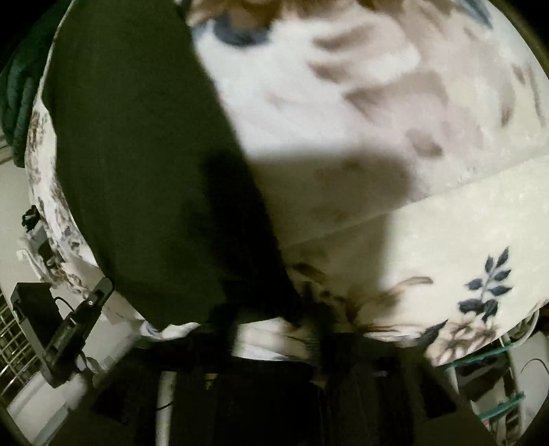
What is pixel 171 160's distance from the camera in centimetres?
11.9

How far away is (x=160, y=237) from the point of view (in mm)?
153

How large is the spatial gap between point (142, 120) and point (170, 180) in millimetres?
47

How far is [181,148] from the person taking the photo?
11.4 centimetres

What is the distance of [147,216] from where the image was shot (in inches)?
5.76

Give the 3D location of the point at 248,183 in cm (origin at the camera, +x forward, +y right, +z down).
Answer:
(12.0, -0.9, -2.8)

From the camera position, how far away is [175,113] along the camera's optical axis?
0.342ft

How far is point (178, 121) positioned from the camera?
0.106 m

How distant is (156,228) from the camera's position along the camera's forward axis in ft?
0.487

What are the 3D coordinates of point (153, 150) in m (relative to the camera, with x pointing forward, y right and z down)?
(0.117, -0.071, -0.053)

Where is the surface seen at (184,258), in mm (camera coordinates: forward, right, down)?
(156, -61, 20)

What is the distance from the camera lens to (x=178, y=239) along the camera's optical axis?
0.148 meters

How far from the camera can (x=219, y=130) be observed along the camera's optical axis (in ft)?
0.351

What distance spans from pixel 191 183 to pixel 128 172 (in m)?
0.057

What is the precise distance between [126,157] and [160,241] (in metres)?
0.070

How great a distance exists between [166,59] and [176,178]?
7.9cm
